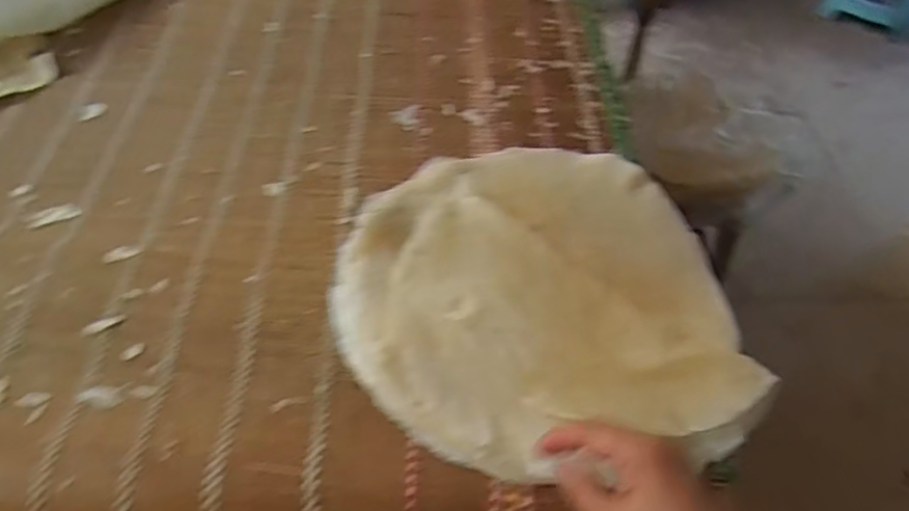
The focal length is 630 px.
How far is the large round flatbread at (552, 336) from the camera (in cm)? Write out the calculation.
Edge pixels: (349, 368), (770, 371)
Physical size ≈ 41.0 cm
Size in the image = √((770 − 349)² + (371 − 368)²) = 421 px
Depth = focal length × physical size / size in the image = 630 × 41.0 / 421 = 61.4 cm
